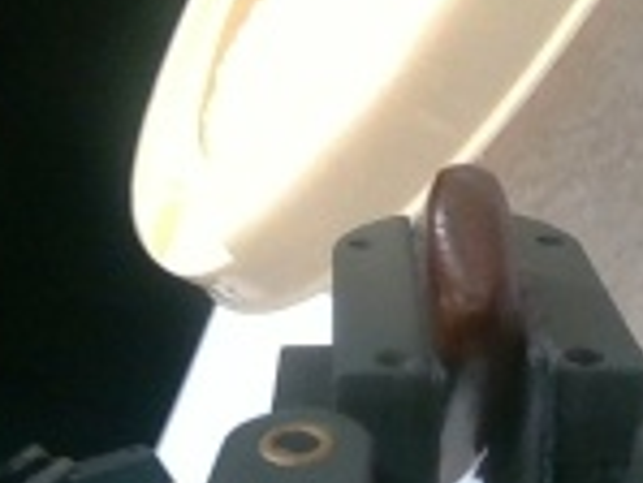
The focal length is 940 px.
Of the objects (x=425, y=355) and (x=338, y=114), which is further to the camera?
(x=338, y=114)

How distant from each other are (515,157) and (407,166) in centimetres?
2.2

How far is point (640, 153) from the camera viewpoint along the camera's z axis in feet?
0.538

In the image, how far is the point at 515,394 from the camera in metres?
0.086

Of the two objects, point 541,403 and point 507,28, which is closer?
point 541,403

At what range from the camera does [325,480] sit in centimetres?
6.8

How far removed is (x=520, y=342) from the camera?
8.5cm

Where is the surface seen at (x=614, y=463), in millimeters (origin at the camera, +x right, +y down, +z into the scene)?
(25, 19, 78)

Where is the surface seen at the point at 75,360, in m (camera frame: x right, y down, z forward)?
(-0.321, 0.156, 1.252)

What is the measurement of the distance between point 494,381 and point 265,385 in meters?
0.425

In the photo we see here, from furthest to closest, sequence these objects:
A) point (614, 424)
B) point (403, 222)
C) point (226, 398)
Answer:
point (226, 398) → point (403, 222) → point (614, 424)

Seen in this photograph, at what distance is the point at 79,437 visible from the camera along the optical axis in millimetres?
1250

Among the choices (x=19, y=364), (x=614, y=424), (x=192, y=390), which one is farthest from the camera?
(x=19, y=364)

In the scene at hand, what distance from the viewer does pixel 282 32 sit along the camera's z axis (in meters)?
0.243

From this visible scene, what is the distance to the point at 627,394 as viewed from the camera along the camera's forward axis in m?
0.077

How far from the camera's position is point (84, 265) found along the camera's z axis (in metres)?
1.267

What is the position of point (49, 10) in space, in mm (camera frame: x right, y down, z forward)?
(-360, -308, 1267)

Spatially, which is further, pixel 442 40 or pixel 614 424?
pixel 442 40

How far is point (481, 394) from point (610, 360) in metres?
0.015

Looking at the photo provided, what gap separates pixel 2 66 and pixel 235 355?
819 millimetres

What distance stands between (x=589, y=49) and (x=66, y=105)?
1.193 m

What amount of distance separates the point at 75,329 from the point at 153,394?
0.141 m

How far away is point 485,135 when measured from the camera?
0.146 metres
